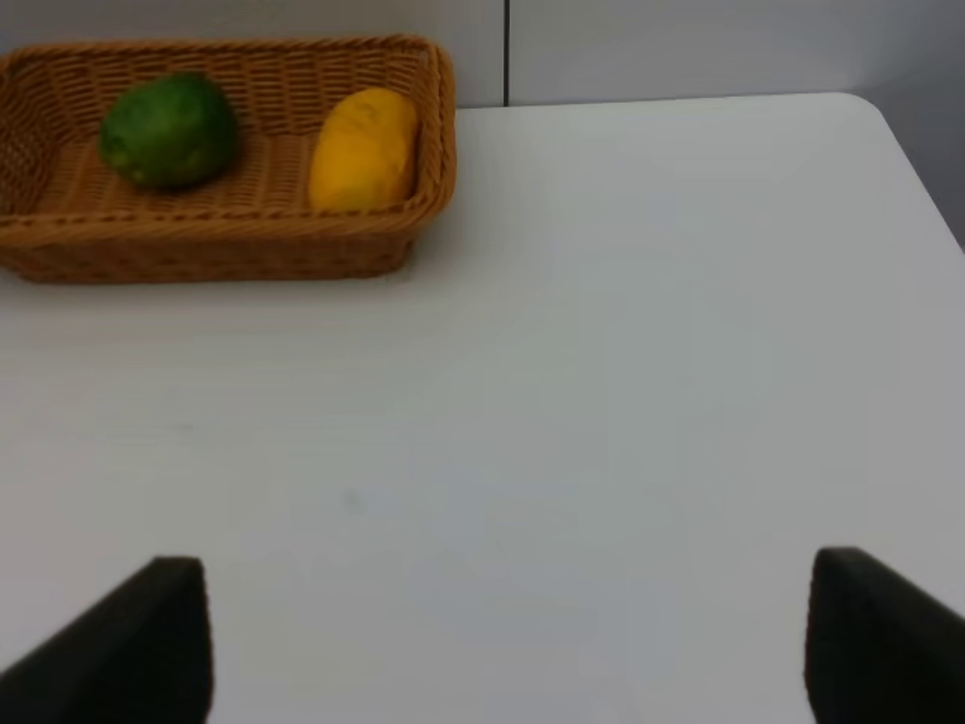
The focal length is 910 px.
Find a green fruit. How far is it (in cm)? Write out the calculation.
Pixel: (169, 131)
Edges: (100, 154), (234, 113)
Apparent span = √((234 - 100)² + (154 - 113)²) = 140 px
True span ≈ 8.3 cm
Depth = focal length · true span / apparent span = 910 · 8.3 / 140 = 54.0 cm
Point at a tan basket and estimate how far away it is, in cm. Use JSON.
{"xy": [76, 225], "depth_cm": 47.8}
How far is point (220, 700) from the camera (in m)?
0.365
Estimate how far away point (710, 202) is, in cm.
57.9
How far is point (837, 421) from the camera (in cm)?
45.6
